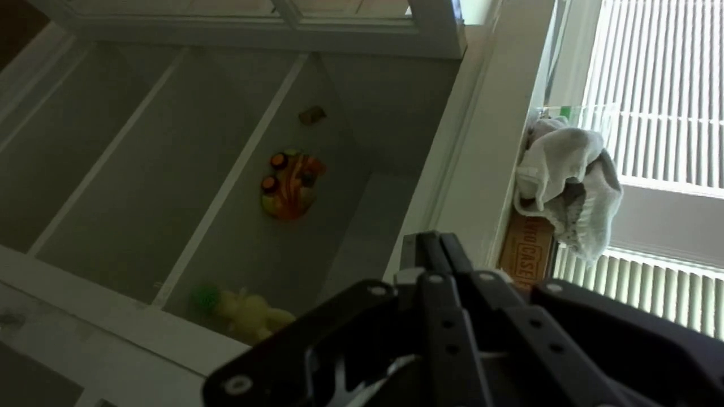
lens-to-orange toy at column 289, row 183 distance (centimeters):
68.0
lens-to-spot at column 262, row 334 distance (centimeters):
58.9
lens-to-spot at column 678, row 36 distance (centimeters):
103.4
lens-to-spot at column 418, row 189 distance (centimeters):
49.9
